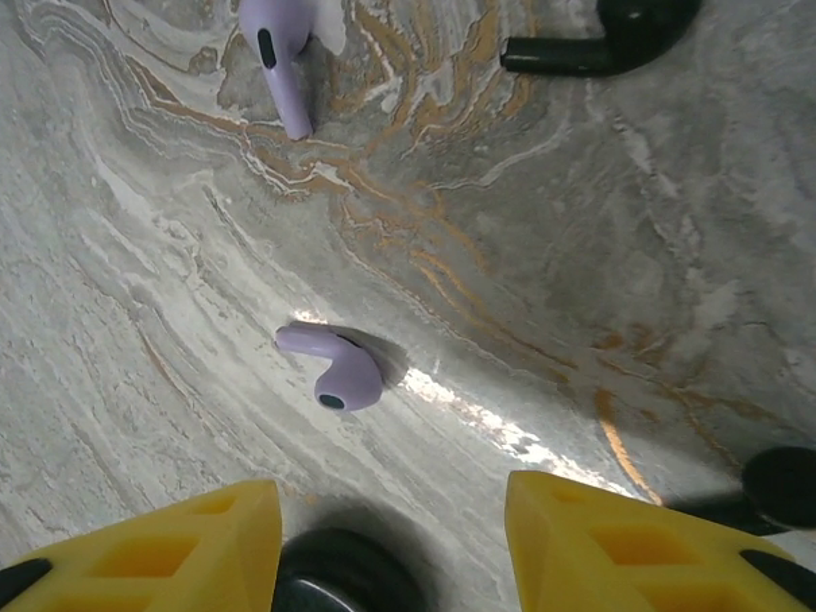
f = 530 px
(1) Suppose a gust pushed the lavender bud at (335, 367) leftward in the camera's view. Would that bring it nearer to the black bud at (614, 23) side to side?
A) no
B) yes
Solution: A) no
(2) To tow the black bud at (614, 23) over to the lavender bud at (335, 367), which way should the robot drag it, right or left?
A) right
B) left
Solution: B) left
(3) Using screen coordinates where y increases downward, is the dy needed to move a cursor from the lavender bud at (335, 367) to the black bud at (614, 23) negative or positive?
A) positive
B) negative
Solution: B) negative
